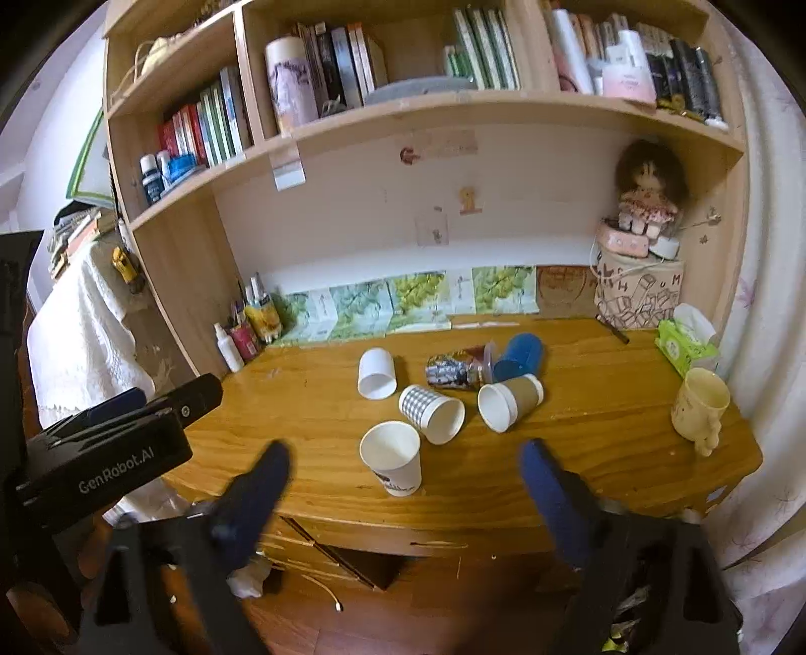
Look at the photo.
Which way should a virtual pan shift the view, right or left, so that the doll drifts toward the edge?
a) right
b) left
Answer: b)
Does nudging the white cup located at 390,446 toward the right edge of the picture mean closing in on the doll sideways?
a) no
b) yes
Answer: b)
